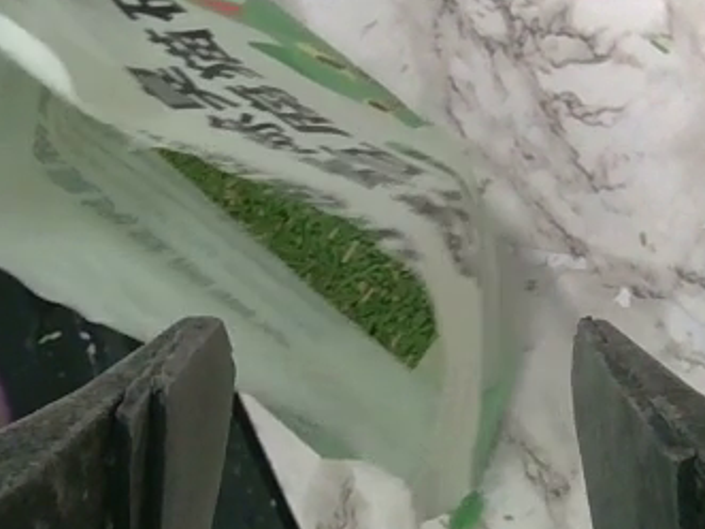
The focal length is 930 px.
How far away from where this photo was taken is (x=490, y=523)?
376mm

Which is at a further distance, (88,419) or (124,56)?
(124,56)

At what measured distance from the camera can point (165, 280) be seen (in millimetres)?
196

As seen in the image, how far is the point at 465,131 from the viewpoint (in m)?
0.402

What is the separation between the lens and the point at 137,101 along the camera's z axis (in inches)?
7.36

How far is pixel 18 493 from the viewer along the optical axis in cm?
8.3

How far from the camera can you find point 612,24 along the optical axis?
376 mm

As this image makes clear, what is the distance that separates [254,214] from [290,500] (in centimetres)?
25.0

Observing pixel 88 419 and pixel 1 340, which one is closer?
pixel 88 419

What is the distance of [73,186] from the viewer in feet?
0.617

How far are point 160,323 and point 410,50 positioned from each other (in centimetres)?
25.9

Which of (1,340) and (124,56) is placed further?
(1,340)

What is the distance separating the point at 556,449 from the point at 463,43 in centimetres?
18.0

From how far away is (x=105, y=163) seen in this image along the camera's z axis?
0.617ft

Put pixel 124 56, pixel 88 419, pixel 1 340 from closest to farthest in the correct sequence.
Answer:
pixel 88 419, pixel 124 56, pixel 1 340

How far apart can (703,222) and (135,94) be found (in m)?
0.241

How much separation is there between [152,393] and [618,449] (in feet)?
0.181

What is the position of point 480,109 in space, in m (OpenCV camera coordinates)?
(0.057, -0.068, 0.401)

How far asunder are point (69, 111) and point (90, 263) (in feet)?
0.100

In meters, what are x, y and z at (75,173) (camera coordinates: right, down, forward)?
(-0.054, -0.018, 0.188)

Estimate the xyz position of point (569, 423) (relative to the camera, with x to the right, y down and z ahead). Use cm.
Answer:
(8.7, 6.3, 36.5)

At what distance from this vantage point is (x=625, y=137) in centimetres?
36.8

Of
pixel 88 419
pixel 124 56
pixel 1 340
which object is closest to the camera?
pixel 88 419
